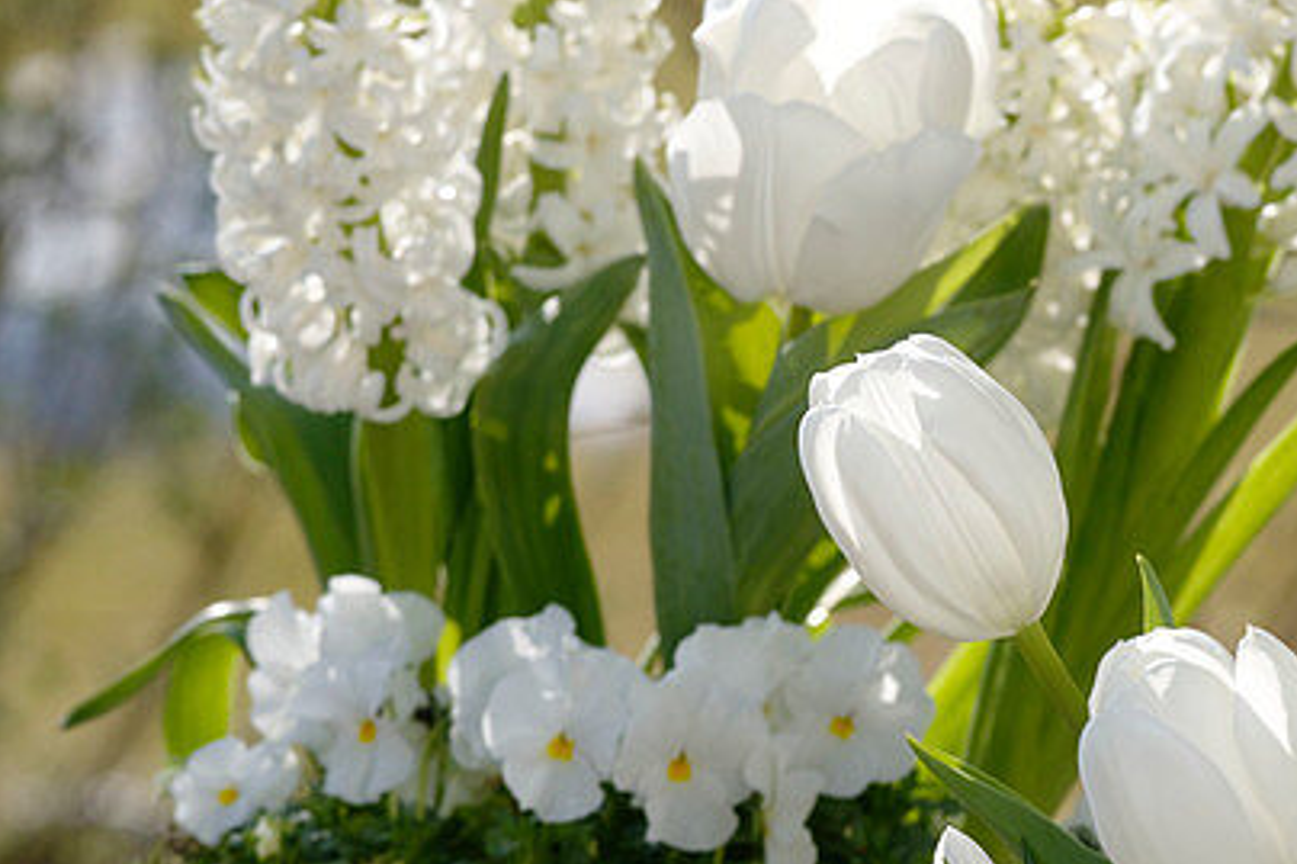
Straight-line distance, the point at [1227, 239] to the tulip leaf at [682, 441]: sixteen centimetres.
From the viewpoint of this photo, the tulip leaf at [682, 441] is one hundred fifty-nine centimetres away.
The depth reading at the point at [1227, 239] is one hundred sixty centimetres.
